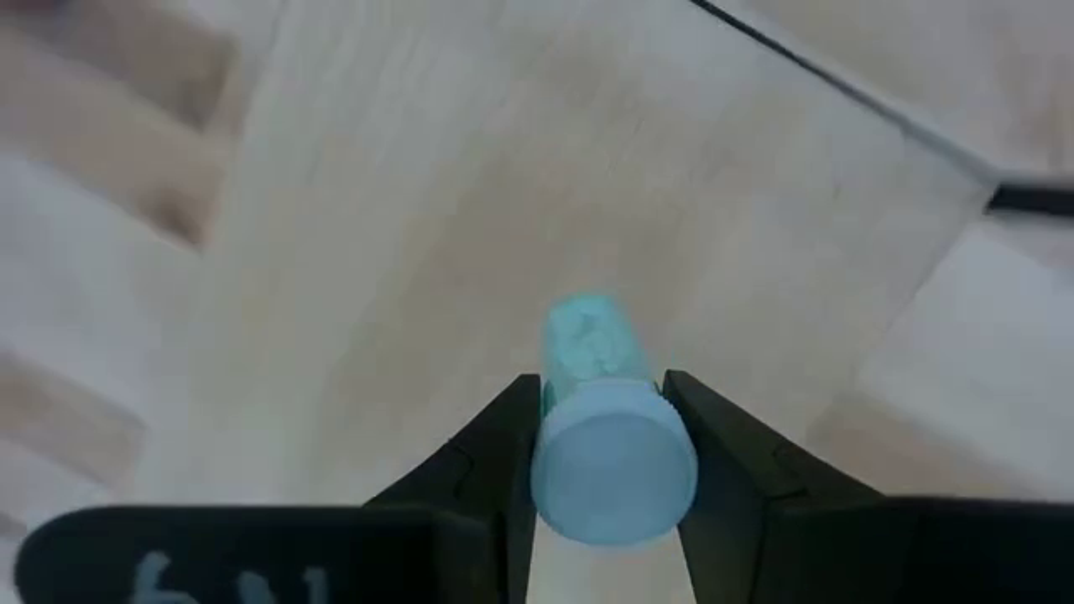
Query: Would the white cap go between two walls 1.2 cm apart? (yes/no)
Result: No.
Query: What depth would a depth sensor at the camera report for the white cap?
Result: 8.1 cm.
